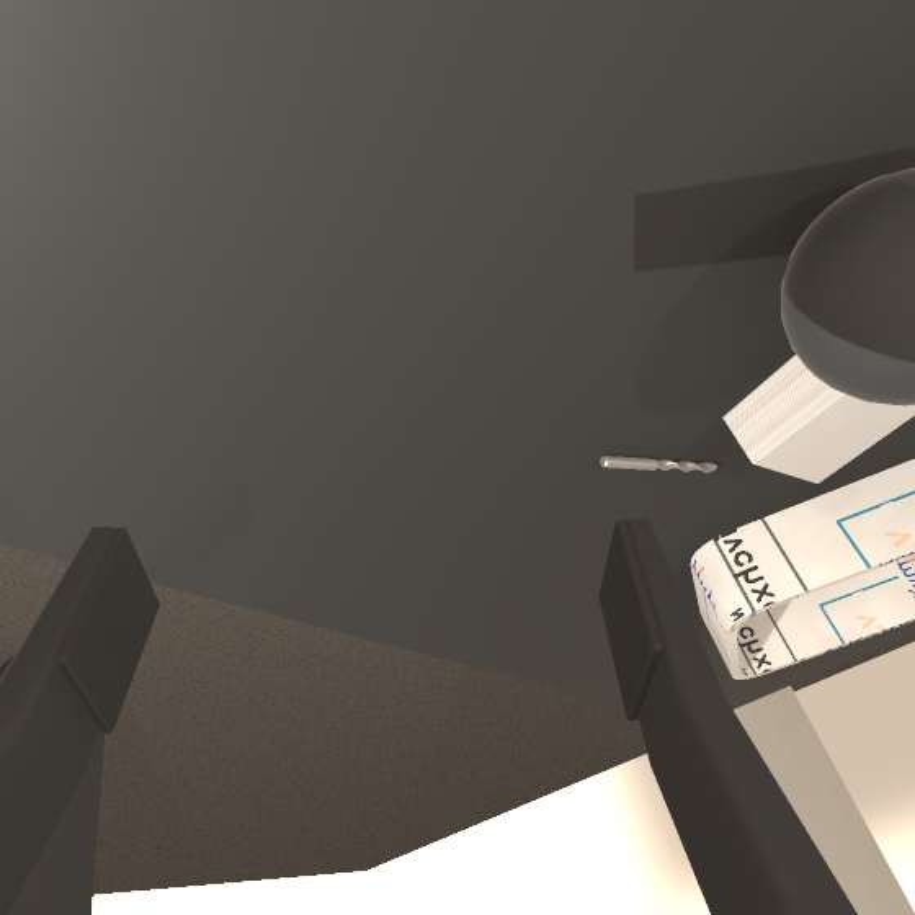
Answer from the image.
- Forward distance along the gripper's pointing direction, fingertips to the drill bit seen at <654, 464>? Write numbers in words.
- one hundred forty-six millimetres
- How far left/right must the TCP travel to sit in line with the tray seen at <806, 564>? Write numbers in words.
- right: one hundred ninety-eight millimetres
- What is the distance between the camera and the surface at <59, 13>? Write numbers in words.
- one hundred twenty-eight millimetres
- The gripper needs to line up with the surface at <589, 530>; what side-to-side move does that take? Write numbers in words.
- right: eighty-three millimetres
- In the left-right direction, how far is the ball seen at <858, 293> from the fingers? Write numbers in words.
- right: one hundred twenty millimetres
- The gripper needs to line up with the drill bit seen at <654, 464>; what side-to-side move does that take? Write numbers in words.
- right: one hundred three millimetres
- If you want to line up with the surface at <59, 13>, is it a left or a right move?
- left
